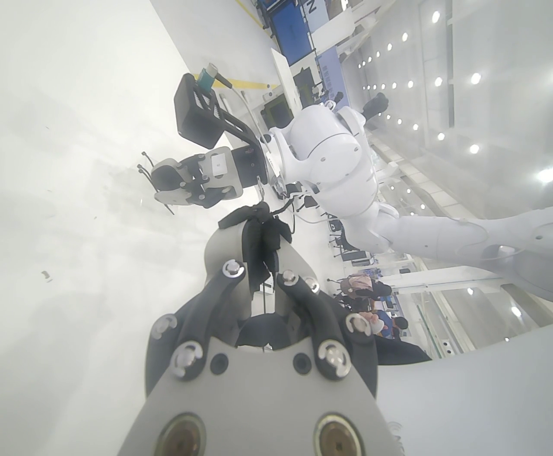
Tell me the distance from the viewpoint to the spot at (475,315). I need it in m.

~3.965 meters

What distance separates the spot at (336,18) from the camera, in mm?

~4738 millimeters

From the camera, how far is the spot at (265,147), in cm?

~23.9 centimeters

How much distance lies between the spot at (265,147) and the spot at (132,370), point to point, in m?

~0.313 meters

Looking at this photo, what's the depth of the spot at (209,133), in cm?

~17.5 centimeters

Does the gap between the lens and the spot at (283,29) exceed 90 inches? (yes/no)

yes

